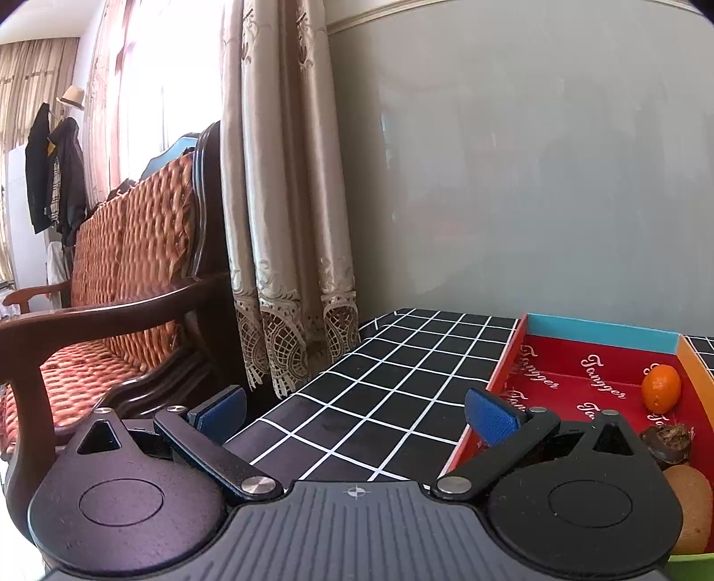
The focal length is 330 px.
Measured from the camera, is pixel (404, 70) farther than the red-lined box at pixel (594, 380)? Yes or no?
yes
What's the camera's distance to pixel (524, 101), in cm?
Looks like 36.4 centimetres.
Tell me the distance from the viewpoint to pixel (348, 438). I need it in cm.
22.9 centimetres.
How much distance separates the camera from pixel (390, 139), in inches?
The depth is 19.5 inches.
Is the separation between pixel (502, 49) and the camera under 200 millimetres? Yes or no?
no
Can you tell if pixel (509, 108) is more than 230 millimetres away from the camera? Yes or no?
yes
